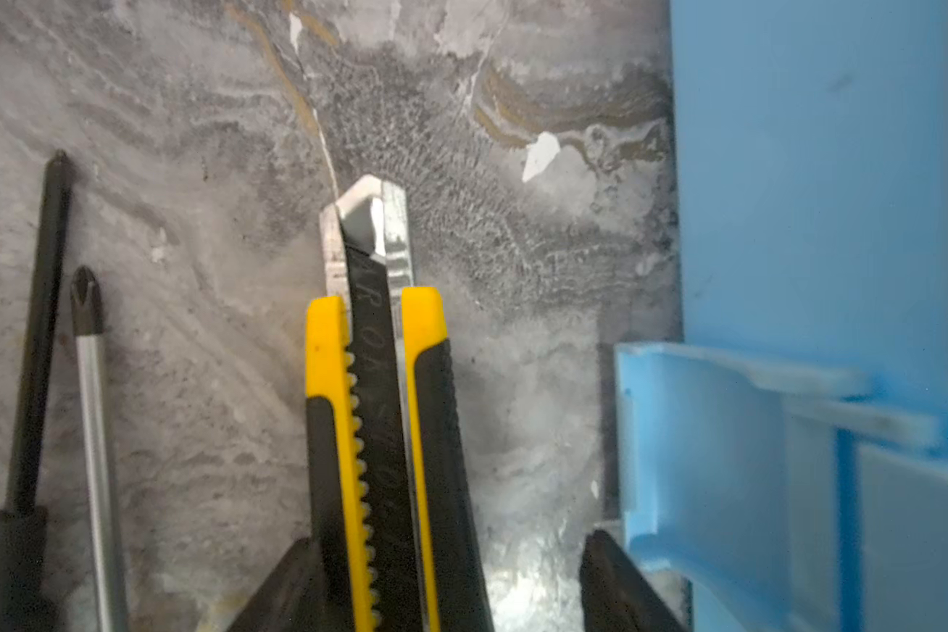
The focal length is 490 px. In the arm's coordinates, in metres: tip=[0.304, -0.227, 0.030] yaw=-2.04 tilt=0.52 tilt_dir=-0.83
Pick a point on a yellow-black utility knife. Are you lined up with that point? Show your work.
Yellow-black utility knife: at (405, 625)
Spot straight below the gripper: (447, 567)
Error right in the image ≈ -0.008 m
Error up in the image ≈ -0.012 m
Image right, in the arm's axes = (cos(yaw), sin(yaw)) = (cos(-2.04), sin(-2.04)) = (-0.452, -0.892)
Image up, in the arm's axes = (-sin(yaw), cos(yaw)) = (0.892, -0.452)
Move = error right × image right + error up × image up = -0.008 × (-0.452, -0.892) + (-0.012) × (0.892, -0.452) = (-0.007, 0.013) m
Target = tip + move = (0.304, -0.227) + (-0.007, 0.013) = (0.297, -0.214) m
Length of the move = √((-0.007)² + 0.013²) = 0.015 m
Lined up (within 0.02 m)? 0.015 < 0.02, so yes
